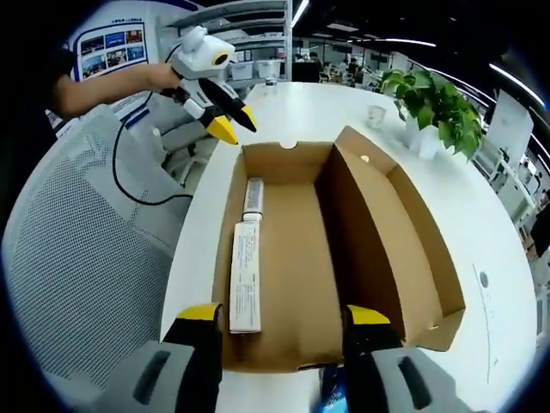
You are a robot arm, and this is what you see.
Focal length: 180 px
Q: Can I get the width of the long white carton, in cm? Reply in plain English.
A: 2.7 centimeters wide.
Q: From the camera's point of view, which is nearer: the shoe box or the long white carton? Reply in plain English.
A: Going with the long white carton.
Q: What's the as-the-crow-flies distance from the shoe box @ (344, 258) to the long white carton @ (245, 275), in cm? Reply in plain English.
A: My estimate is 13.8 centimeters.
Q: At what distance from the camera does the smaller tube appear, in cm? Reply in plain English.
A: Close to 27.7 centimeters.
